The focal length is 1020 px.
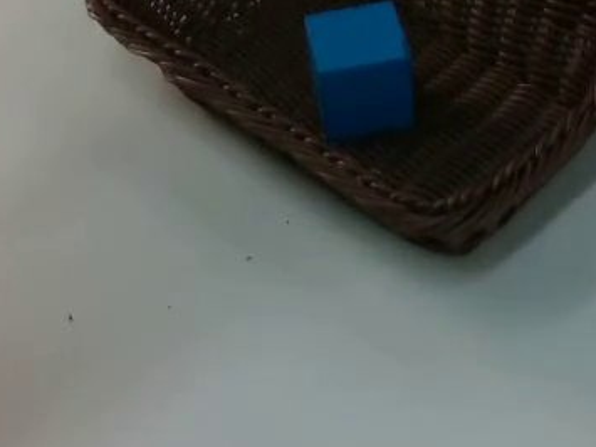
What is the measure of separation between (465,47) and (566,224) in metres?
0.143

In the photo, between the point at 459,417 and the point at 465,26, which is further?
the point at 465,26

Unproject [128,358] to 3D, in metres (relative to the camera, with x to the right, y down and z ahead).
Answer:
(-0.081, 0.065, 0.494)

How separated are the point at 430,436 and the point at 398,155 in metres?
0.171

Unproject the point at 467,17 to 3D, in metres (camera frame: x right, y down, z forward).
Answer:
(0.101, -0.122, 0.609)

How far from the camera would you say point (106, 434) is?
1.524 feet

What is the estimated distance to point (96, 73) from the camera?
652 millimetres

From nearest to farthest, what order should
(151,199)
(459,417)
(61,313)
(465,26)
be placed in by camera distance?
1. (459,417)
2. (61,313)
3. (151,199)
4. (465,26)

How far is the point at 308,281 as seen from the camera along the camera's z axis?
0.517 m

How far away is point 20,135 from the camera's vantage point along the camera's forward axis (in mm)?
617

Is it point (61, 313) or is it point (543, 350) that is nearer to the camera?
point (543, 350)

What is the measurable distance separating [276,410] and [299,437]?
19 millimetres

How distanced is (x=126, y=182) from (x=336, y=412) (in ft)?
0.647

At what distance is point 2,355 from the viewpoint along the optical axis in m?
0.503

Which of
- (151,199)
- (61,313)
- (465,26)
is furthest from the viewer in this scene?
(465,26)

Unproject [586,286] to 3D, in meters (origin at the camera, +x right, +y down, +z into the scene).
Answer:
(0.143, 0.031, 0.496)

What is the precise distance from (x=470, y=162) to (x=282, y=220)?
10.5 centimetres

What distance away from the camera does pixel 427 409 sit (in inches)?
17.94

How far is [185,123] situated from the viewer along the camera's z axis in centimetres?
61.0

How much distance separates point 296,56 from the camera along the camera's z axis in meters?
0.623

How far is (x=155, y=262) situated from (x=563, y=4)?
26.0 cm

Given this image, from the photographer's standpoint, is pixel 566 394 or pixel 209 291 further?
pixel 209 291

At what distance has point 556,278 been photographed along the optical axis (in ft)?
1.645
